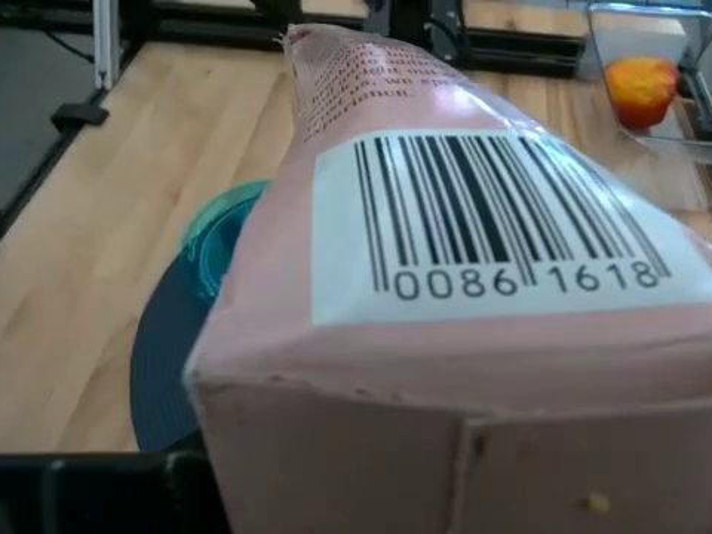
Prompt: I'd like the distance from the camera to the spot at <653, 186>. (Unit: cm) Roughly is fine.
Response: 50 cm

Prompt: Any idea how far the spot at <63, 289> is from the spot at <177, 140>? (Unit: cm) Roughly is fine.
Response: 21 cm

Prompt: Camera-to-spot at <187, 325> range? (Unit: cm) Roughly is fine.
Response: 42 cm

Prompt: please estimate depth for the spot at <63, 289>
(Unit: cm) Roughly is fine.
Response: 45 cm

Prompt: what depth is the spot at <177, 140> at
(Unit: cm) Roughly is fine.
Response: 56 cm

Prompt: From the camera, how far is the spot at <101, 92>? (Unit: cm) Roughly is fine.
Response: 61 cm

Prompt: What depth does the camera see the spot at <602, 88> at? (Unit: cm) Roughly is fine.
Response: 55 cm

